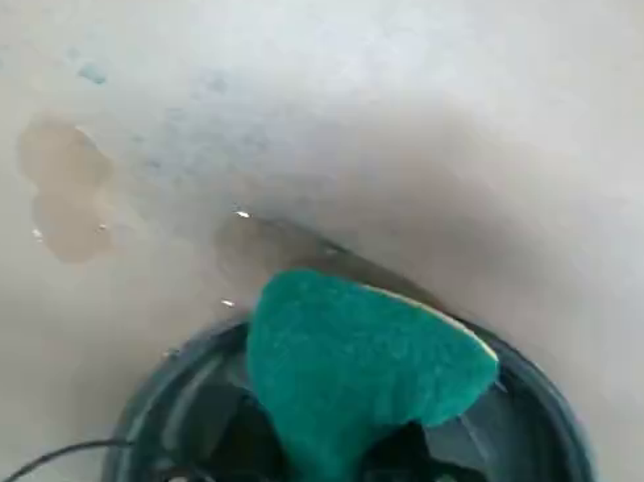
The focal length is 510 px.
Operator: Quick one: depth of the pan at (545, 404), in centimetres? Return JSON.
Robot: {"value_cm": 15.9}
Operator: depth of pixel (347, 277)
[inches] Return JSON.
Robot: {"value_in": 6.8}
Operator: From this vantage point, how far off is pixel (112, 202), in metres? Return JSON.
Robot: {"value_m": 0.174}
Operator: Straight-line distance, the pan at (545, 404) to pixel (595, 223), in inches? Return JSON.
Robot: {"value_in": 2.4}
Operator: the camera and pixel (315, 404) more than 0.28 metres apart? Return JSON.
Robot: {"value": false}
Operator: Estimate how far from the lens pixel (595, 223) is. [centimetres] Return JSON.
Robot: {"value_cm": 15.9}
